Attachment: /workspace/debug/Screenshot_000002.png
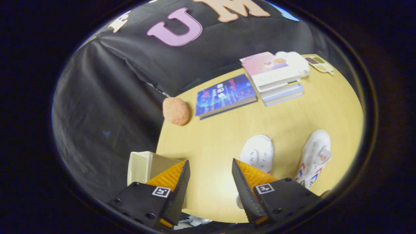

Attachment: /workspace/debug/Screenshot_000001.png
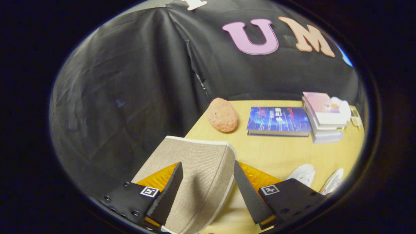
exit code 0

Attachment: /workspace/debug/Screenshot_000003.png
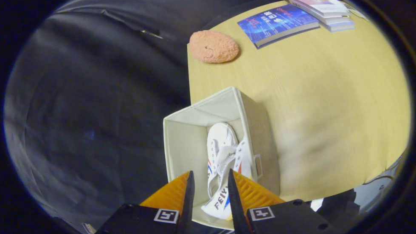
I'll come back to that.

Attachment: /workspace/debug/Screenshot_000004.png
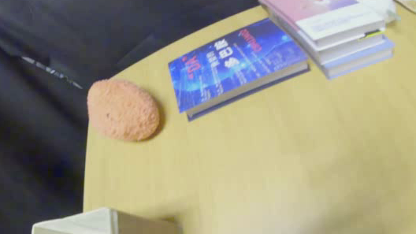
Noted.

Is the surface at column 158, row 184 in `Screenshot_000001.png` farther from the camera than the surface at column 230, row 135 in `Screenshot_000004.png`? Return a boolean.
False
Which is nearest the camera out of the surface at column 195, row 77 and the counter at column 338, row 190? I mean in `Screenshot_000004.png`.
The counter at column 338, row 190
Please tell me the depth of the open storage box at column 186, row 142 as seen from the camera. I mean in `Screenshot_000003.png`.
345 mm
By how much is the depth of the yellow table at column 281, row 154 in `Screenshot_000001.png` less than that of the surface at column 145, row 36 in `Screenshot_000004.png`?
484 mm
